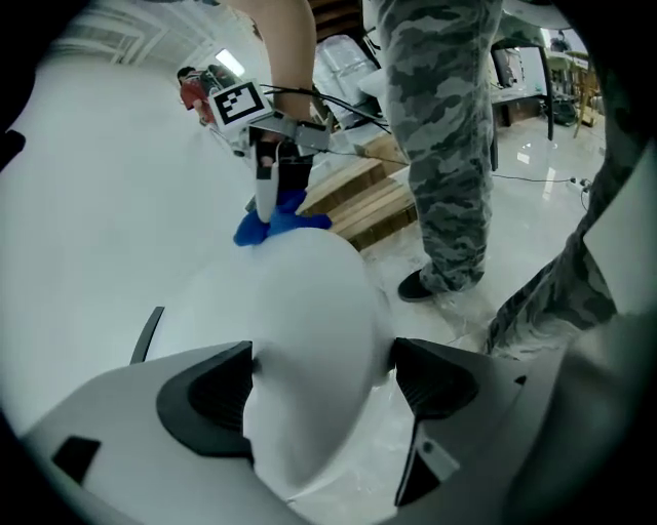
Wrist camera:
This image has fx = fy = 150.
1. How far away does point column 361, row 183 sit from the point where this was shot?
34.1 inches
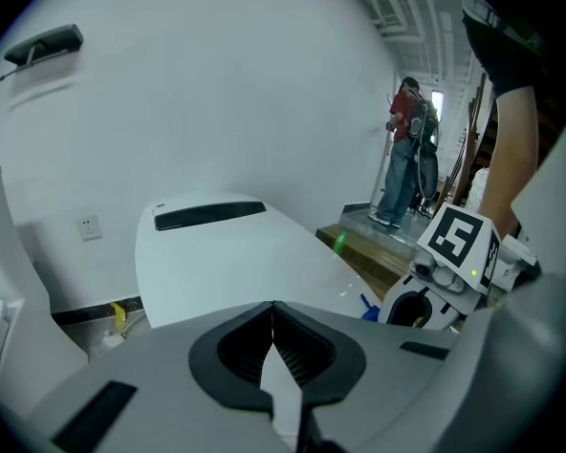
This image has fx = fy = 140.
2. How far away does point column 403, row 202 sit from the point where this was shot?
49.9 inches
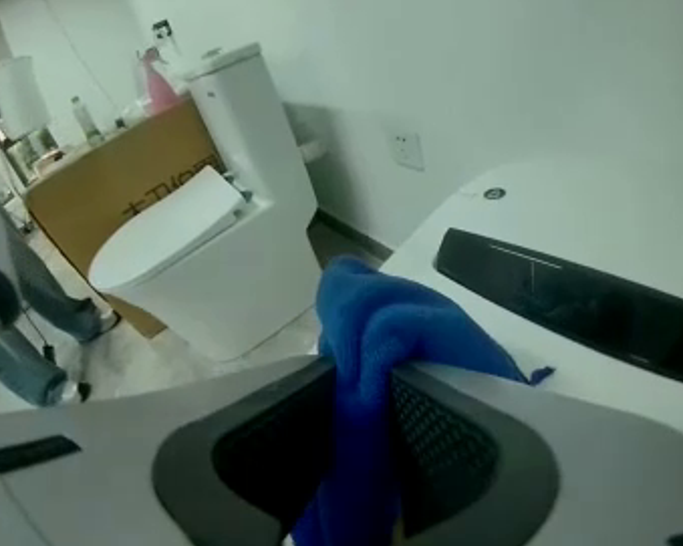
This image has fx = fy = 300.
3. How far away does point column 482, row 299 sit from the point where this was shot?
9.1 inches
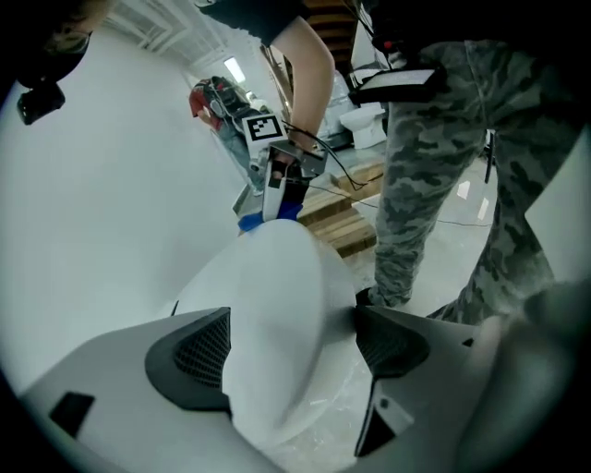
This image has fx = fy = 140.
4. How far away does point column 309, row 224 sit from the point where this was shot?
43.7 inches
